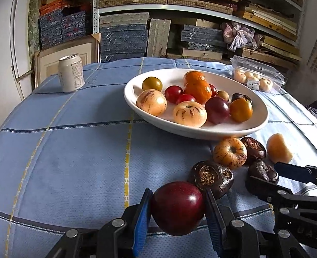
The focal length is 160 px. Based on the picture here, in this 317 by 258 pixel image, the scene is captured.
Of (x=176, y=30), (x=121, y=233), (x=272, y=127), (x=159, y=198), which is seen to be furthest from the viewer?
(x=176, y=30)

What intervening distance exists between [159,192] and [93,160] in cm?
11.7

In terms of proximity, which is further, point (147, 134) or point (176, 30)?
point (176, 30)

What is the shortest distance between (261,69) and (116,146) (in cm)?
49.3

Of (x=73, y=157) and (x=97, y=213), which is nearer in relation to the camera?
(x=97, y=213)

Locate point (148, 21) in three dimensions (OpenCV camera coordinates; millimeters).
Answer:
(-107, -882, 1094)

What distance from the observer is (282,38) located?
39.43 inches

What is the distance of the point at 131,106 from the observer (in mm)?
213

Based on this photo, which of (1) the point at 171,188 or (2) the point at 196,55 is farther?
(2) the point at 196,55

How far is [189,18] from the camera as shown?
3.559 feet

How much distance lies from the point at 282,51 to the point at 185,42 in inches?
36.16

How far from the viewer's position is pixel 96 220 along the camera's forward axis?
12.5 centimetres

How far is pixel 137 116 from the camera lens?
257 mm

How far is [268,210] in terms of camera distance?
126 mm

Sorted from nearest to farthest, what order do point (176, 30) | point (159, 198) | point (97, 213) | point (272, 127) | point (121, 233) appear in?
point (121, 233) → point (159, 198) → point (97, 213) → point (272, 127) → point (176, 30)

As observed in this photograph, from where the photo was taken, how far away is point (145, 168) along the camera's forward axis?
0.17m

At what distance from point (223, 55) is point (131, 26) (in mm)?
808

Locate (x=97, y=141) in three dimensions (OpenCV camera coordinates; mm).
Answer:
(-84, 15, 210)

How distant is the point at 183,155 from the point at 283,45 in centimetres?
163.5

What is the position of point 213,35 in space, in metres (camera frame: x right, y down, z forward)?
(0.425, -0.811, 1.126)

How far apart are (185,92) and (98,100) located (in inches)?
6.82

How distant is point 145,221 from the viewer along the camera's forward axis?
0.09 m

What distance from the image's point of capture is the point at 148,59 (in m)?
0.55
